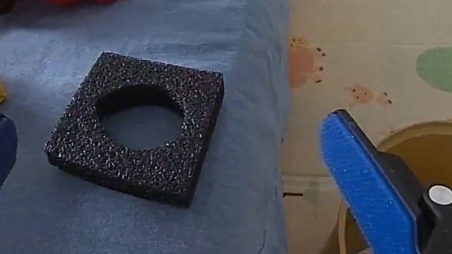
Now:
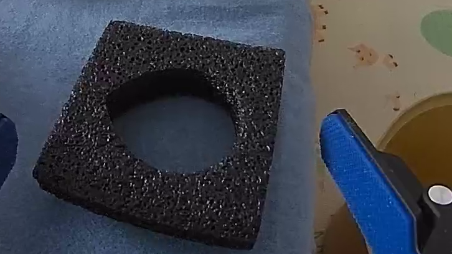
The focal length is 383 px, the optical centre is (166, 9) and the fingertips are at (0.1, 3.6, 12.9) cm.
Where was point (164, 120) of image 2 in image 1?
[139, 120]
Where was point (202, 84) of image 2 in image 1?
[164, 96]
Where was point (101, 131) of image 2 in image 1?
[90, 122]
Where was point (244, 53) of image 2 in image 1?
[193, 75]
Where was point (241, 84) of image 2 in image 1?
[188, 95]
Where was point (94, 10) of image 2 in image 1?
[94, 46]
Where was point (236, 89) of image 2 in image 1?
[184, 98]
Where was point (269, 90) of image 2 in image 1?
[206, 99]
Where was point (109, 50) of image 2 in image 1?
[99, 71]
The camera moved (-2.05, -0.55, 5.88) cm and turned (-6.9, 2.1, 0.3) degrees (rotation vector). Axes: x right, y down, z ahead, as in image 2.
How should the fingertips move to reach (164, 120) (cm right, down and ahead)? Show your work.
Same point in image 1: (139, 120)
Lens distortion: small
Without the rotation = (139, 120) rotated by (6.9, -2.1, -0.3) degrees = (126, 72)
Shift in y = 72 - 120 = -48 px
Pixels from centre = 72 - 9 = 63 px
Depth = (focal length * move down - pixels from centre * move ahead) / shift = (383 * (-0.55) - 63 * 5.88) / (-48) = (-210.65 - 370.44) / (-48) = -581.09 / (-48) = 12.1 cm
Right of the camera = (x - centre x) * depth / focal length = (164 - 166) * 12.1 / 383 = -0.1 cm
Down from the camera = (y - centre y) * depth / focal length = (120 - 9) * 12.1 / 383 = 3.5 cm
Offset = (right, down, depth) - fingertips = (-0.1, 3.5, 12.1) - (0.1, 3.6, 12.9) = (-0.2, -0.1, -0.8) cm
Is that point where the fingertips would close? yes
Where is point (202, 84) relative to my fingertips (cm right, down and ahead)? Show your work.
Same point in image 1: (164, 96)
Lens distortion: small
Without the rotation = (164, 96) rotated by (6.9, -2.1, -0.3) degrees = (150, 49)
Shift in x = 150 - 202 = -52 px
Pixels from centre = 150 - 166 = -16 px
Depth = (focal length * move right - pixels from centre * move ahead) / shift = (383 * (-2.05) - (-16) * 5.88) / (-52) = (-785.15 - (-94.08)) / (-52) = -691.07 / (-52) = 13.3 cm
Right of the camera = (x - centre x) * depth / focal length = (202 - 166) * 13.3 / 383 = 1.3 cm
Down from the camera = (y - centre y) * depth / focal length = (84 - 9) * 13.3 / 383 = 2.6 cm
Offset = (right, down, depth) - fingertips = (1.3, 2.6, 13.3) - (0.1, 3.6, 12.9) = (1.2, -1.0, 0.4) cm
Is that point where the fingertips would close? maybe
